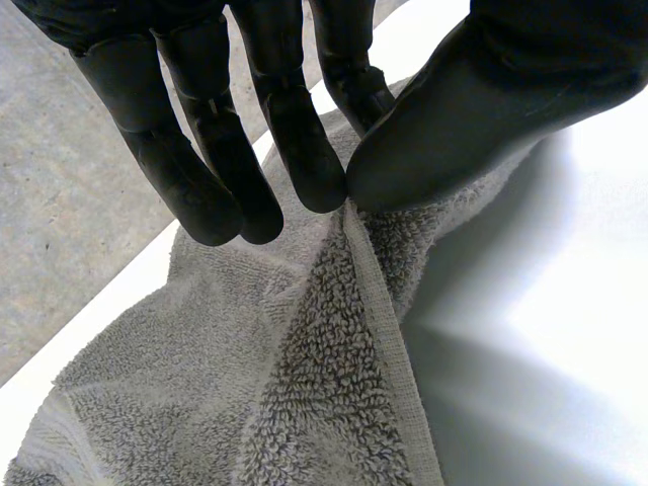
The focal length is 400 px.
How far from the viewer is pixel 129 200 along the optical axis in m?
0.631

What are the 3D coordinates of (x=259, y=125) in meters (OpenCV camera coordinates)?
(-0.122, -0.227, 0.743)

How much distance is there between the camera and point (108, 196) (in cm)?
61.4

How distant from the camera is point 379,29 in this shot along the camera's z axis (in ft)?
2.754

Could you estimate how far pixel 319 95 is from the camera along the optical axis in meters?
0.729

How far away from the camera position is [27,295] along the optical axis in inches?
22.42

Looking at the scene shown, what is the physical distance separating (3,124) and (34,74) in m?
0.081

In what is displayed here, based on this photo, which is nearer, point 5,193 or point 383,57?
point 5,193

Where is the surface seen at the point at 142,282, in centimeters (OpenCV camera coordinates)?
(-25.4, 5.1, 55.0)

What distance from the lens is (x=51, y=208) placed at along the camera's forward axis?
0.573m

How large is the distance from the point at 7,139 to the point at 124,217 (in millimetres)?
177

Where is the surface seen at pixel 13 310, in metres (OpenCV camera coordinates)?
(-0.444, 0.091, 0.562)

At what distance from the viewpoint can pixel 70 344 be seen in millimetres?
533

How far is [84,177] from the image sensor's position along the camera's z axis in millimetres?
592

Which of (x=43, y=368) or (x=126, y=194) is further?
(x=126, y=194)

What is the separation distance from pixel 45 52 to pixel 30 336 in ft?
1.333

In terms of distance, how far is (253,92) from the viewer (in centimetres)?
72.8

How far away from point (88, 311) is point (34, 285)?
0.272 ft

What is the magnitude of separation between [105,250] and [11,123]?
0.211m

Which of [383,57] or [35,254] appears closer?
[35,254]

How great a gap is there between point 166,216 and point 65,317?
21.5 centimetres
